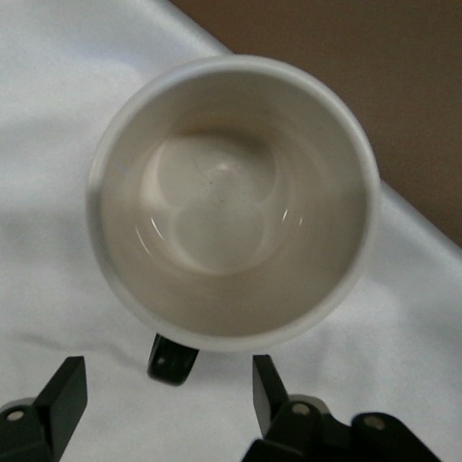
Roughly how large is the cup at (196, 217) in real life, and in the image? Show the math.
True size ≈ 13.8 cm
Edges: (98, 260), (369, 144)
Apparent size = √((369 − 98)² + (260 − 144)²) = 295 px
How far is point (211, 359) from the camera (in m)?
0.211
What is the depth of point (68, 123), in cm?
19.3
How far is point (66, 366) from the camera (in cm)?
14.3
